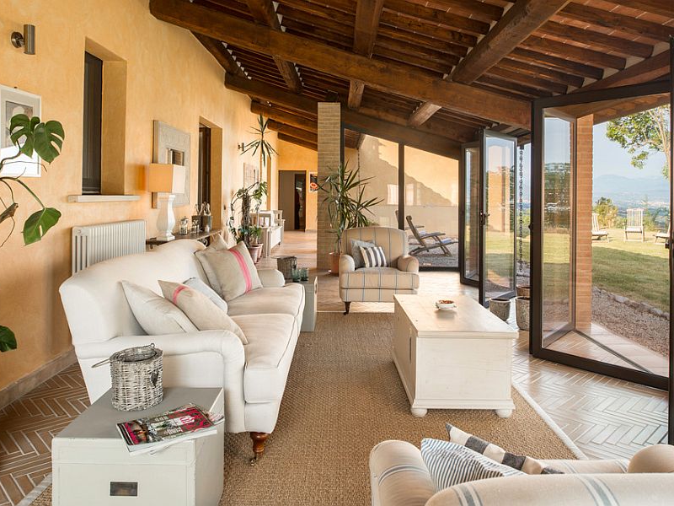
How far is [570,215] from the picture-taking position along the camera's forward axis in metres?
4.32

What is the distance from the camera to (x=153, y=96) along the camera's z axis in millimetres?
5810

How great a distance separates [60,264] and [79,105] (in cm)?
122

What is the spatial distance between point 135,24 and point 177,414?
4.48 m

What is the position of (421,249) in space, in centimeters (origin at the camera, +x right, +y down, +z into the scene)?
(148, -7, 959)

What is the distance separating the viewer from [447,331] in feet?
10.4

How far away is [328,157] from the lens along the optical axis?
9.13 meters

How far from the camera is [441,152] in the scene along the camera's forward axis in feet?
30.7

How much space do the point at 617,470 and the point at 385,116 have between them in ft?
26.9

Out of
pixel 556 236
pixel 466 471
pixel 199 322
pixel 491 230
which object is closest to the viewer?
pixel 466 471

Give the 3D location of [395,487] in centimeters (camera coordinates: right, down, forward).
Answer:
(12, 49, 115)

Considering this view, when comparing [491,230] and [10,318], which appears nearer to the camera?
[10,318]

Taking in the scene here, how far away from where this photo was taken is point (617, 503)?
2.58ft

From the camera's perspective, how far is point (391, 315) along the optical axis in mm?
6009

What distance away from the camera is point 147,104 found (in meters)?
5.64

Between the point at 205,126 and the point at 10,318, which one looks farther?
the point at 205,126

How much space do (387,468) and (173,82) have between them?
6137 mm

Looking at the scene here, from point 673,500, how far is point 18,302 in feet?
12.0

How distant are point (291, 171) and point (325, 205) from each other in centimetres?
930

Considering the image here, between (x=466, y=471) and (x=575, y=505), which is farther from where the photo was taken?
(x=466, y=471)

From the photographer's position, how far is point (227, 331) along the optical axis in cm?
261

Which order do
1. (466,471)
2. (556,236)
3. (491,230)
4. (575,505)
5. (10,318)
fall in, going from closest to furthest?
(575,505) → (466,471) → (10,318) → (556,236) → (491,230)

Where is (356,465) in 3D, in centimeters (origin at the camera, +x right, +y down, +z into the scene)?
(9, 99, 255)
